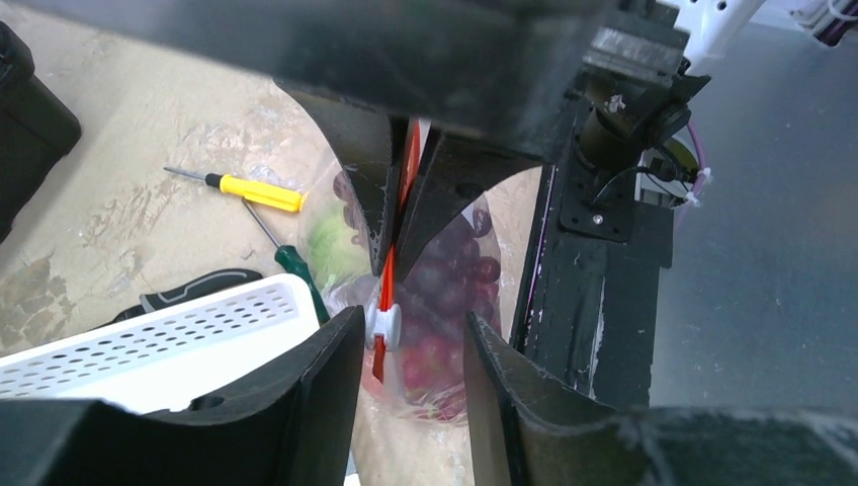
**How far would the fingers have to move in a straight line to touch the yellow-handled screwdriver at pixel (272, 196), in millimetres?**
318

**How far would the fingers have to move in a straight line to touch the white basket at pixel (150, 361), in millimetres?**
322

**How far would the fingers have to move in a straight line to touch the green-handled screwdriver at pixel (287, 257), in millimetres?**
277

